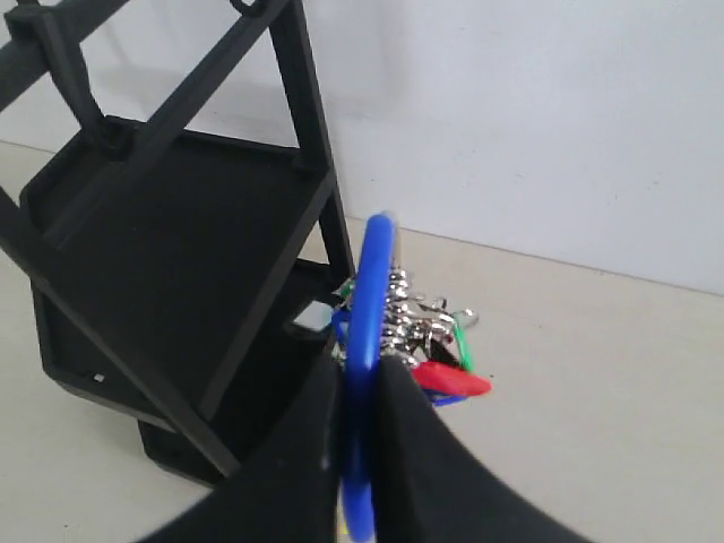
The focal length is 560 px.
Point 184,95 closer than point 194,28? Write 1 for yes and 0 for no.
1
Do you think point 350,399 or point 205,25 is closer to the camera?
That would be point 350,399.
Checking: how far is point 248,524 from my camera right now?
I'd estimate 6 centimeters.
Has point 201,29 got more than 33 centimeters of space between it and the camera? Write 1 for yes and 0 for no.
1
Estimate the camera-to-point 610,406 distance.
About 47 centimeters.
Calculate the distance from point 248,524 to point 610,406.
~48 centimeters
